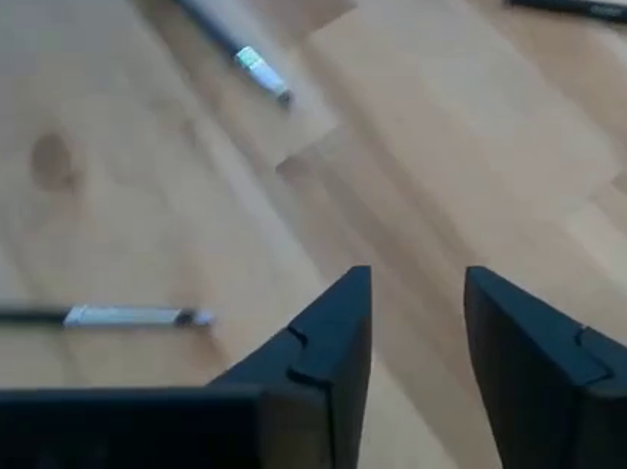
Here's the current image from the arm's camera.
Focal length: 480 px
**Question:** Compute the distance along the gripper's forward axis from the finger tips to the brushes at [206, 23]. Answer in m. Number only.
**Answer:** 0.149

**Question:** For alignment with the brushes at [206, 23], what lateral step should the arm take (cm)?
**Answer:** left 9.4

